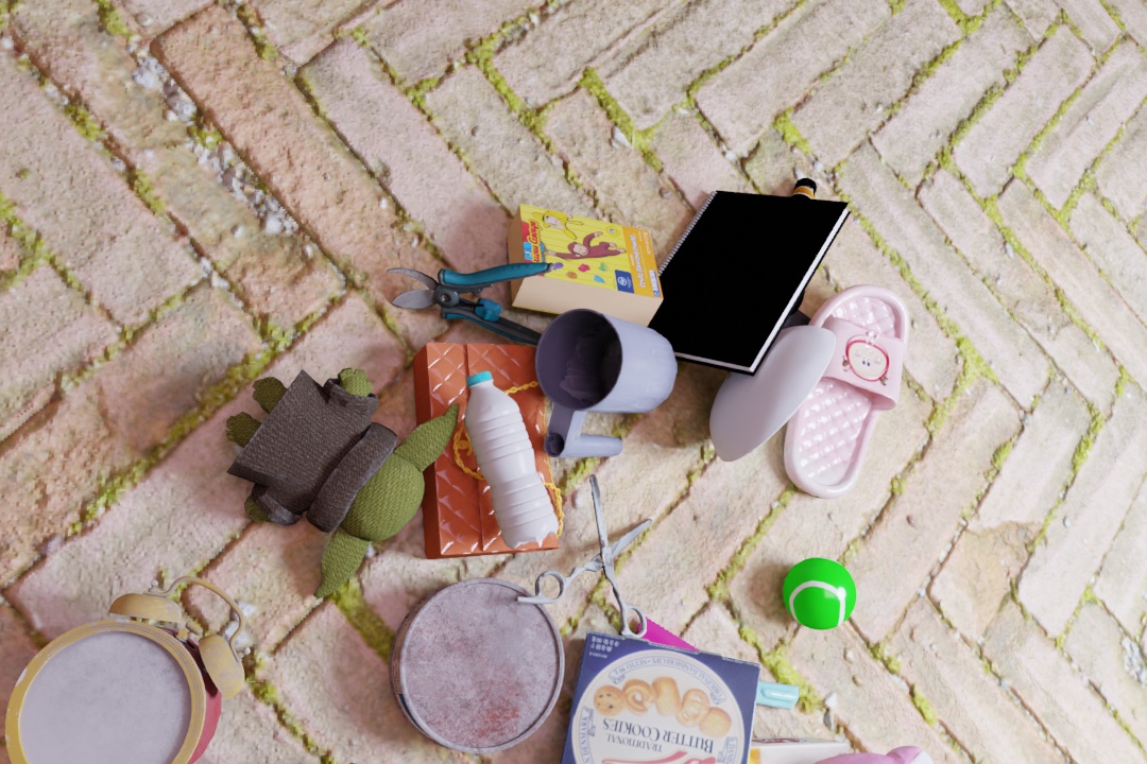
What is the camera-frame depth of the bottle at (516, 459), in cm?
75.3
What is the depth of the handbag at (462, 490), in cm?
80.7
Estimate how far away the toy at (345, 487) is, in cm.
74.1
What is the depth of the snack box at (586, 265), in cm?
87.2
